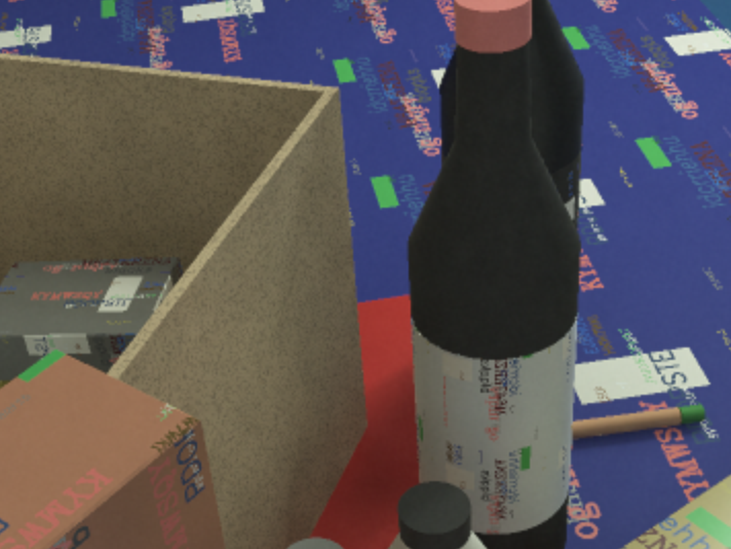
the box at column 68, row 311 camera range (metres) = 0.64
the surface at column 524, row 523 z-depth (metres) = 0.63
depth at the surface at column 109, row 186 (metres) = 0.71
depth of the surface at column 356, row 103 (metres) = 1.09
depth to the surface at column 635, row 502 (metres) = 0.70
distant one of the surface at column 187, row 19, the surface at column 321, row 375 = surface at column 187, row 19
